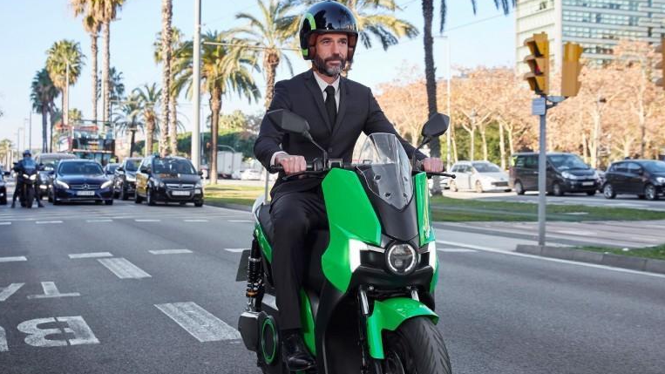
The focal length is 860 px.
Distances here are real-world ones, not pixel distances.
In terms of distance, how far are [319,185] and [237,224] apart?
14997 millimetres

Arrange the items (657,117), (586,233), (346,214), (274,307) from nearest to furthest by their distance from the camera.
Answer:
(346,214), (274,307), (586,233), (657,117)

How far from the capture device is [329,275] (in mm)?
3614

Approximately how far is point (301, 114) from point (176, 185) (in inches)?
949

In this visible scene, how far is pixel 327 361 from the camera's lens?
3679 mm

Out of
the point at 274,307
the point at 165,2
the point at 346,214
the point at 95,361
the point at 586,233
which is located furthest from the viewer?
the point at 165,2

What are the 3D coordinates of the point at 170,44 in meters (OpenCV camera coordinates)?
(-7.29, -6.43, 39.31)

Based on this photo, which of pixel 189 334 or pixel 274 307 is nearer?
pixel 274 307

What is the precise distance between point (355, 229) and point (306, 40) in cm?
123

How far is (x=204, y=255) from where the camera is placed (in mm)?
12069

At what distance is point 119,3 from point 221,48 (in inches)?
342

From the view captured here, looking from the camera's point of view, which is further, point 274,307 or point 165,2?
point 165,2

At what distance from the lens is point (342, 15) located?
14.0 ft

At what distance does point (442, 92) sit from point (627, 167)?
39.5 metres

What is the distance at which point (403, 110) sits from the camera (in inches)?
2854

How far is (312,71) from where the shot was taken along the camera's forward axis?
14.4 feet

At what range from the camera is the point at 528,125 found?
2806 inches

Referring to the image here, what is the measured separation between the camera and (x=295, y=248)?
3.88 metres

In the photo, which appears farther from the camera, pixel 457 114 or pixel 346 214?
pixel 457 114

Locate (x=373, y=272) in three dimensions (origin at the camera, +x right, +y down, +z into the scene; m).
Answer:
(0.16, 0.34, 3.44)

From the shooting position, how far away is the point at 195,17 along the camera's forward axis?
36354mm

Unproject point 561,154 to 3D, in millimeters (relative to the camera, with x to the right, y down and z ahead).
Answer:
(9676, -1361, 36309)

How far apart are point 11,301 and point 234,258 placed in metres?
3.89
